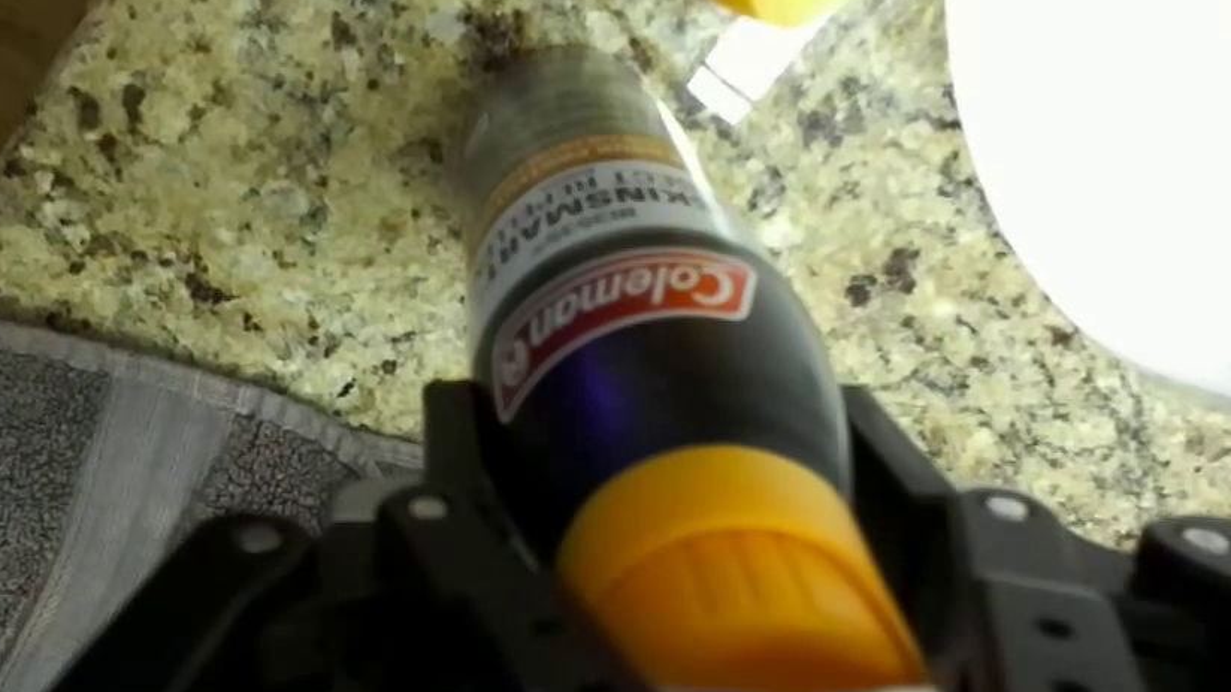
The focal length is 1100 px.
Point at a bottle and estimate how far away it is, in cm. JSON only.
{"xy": [643, 341], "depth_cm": 13.9}
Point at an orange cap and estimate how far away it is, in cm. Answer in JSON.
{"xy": [716, 562], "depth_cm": 11.0}
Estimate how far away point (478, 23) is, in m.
0.26
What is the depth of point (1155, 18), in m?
0.26
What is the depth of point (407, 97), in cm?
26.9
